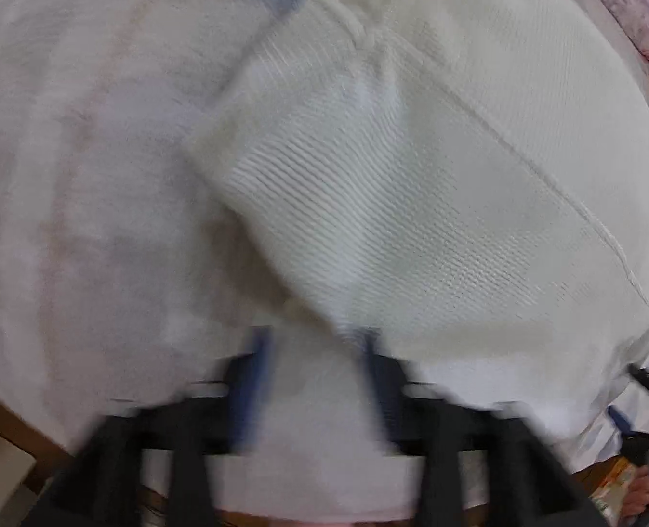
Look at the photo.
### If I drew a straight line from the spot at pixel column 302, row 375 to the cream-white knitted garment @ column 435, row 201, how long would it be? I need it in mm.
about 118mm

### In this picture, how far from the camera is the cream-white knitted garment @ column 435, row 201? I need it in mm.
about 143mm

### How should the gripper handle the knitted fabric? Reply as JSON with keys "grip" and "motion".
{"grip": "gently pinch a folded edge", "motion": "lift slowly without stretching the knit"}

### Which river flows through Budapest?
The Danube

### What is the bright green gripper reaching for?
The gripper is black and blue, not green.

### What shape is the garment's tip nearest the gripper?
A blunt, angled corner

